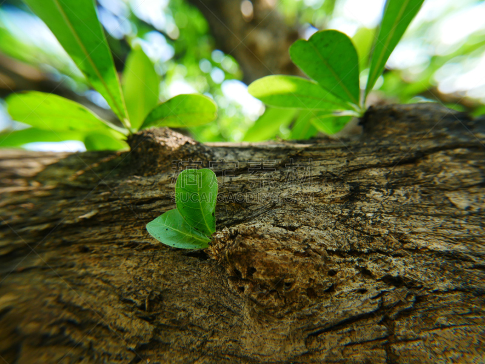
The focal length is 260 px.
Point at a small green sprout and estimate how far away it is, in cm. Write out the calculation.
Position in the image: (189, 212)
Endpoints: (173, 246), (209, 169)
Span in pixels = √((209 - 173)² + (246 - 169)²) = 85 px
Actual span ≈ 3.0 cm
Depth = focal length × actual span / span in pixels = 260 × 3.0 / 85 = 9.2 cm
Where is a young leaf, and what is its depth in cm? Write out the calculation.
Position in the image: (51, 112)
Endpoints: (6, 103), (106, 125)
Span in pixels = √((106 - 6)² + (125 - 103)²) = 102 px
Actual span ≈ 4.7 cm
Depth = focal length × actual span / span in pixels = 260 × 4.7 / 102 = 12.0 cm
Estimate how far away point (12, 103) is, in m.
0.115
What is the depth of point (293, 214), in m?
0.094
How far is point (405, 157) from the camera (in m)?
0.110
